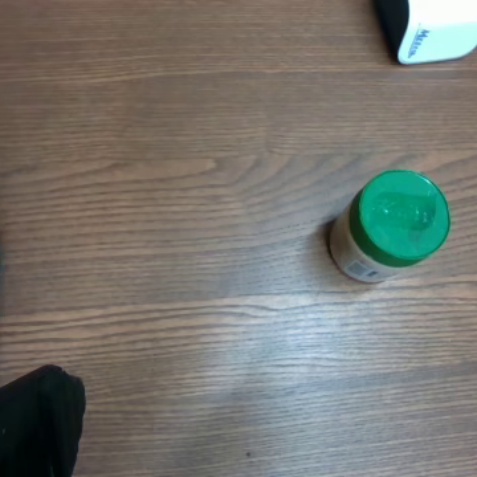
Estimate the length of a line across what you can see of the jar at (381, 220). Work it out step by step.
Physical size ~ 6.0 cm
Edges: (357, 196), (421, 260)
Size in the image = sqrt((421 - 357)**2 + (260 - 196)**2) = 91 px
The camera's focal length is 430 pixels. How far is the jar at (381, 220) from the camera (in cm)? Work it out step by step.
Depth = focal length * physical size / size in the image = 430 * 6.0 / 91 = 28.4 cm
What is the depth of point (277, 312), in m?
0.345
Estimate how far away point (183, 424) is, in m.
0.314
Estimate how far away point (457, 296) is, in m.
0.369
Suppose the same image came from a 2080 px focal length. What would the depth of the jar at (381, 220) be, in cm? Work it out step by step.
Depth = focal length * physical size / size in the image = 2080 * 6.0 / 91 = 137.1 cm
